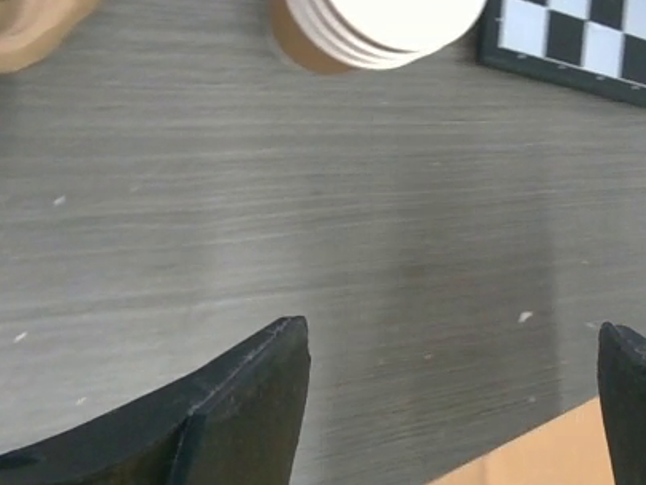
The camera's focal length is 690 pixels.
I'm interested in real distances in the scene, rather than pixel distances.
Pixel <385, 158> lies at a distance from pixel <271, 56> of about 4 inches.
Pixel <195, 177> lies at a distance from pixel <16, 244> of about 4 inches.
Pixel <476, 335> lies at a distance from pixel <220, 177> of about 8 inches.
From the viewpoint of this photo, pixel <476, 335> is 19 inches away.
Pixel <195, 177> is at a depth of 16 inches.
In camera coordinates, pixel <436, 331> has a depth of 18 inches.
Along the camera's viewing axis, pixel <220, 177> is 17 inches out.
